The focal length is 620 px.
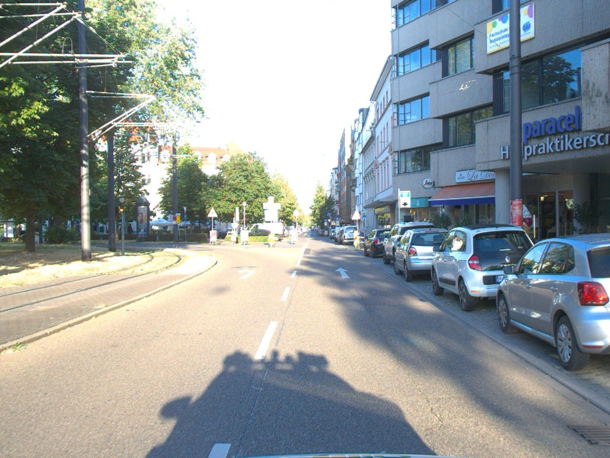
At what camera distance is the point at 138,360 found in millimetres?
7482

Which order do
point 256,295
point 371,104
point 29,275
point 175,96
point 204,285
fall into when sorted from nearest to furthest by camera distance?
point 256,295 → point 204,285 → point 29,275 → point 175,96 → point 371,104

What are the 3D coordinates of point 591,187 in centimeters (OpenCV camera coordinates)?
(1307, -181, 2756)

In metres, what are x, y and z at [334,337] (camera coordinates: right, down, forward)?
(0.44, 1.50, 8.93)

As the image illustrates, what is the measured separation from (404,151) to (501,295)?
42326 millimetres

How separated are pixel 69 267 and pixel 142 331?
51.3 feet

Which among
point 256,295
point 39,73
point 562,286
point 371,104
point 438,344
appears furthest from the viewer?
point 371,104

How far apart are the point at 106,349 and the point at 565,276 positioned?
585cm

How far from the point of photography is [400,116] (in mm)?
52387

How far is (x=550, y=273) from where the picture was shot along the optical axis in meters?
7.57

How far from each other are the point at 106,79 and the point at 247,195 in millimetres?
42752

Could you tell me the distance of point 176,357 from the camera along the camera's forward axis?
7681 millimetres

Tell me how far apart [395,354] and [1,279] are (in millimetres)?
14865

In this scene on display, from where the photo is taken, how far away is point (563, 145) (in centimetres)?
2138

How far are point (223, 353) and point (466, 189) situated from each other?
90.1 ft

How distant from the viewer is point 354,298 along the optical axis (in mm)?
14362

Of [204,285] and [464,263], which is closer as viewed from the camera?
[464,263]

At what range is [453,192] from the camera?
34134 mm

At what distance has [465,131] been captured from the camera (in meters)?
36.4

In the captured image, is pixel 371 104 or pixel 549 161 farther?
pixel 371 104

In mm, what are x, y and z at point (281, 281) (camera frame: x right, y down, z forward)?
(-721, 1498, 18698)

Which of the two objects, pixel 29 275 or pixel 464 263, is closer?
pixel 464 263

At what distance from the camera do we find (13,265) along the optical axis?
77.0ft
